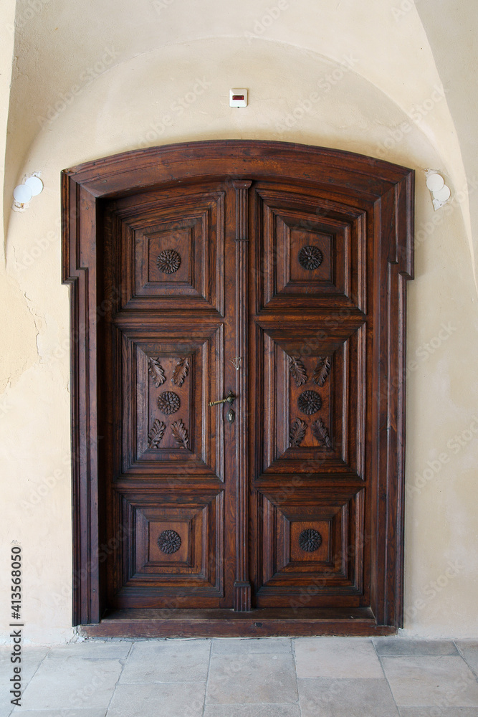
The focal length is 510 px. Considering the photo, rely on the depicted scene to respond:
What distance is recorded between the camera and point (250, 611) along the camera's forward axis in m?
2.89

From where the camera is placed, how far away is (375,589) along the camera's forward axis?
2852 millimetres

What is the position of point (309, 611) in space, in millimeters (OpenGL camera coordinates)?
(401, -1431, -2904)

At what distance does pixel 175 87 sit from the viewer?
110 inches

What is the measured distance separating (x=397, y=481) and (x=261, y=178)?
1.82 m

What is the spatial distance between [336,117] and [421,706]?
9.65ft

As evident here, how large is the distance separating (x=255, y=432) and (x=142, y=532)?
873 millimetres

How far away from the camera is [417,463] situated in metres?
2.83

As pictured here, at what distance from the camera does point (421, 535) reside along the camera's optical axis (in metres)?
2.83

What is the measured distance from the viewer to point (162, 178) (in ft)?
9.09

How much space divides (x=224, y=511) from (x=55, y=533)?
3.07ft

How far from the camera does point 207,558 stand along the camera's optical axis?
2971 mm

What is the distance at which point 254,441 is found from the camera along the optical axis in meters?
2.93

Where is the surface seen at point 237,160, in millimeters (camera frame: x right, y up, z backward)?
(-8, 1063, -2758)

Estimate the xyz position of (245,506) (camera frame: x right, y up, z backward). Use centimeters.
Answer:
(4, -84, -291)

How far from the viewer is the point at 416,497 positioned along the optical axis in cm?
283

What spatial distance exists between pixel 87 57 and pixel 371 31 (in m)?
1.47

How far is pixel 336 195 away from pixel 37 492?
233 cm
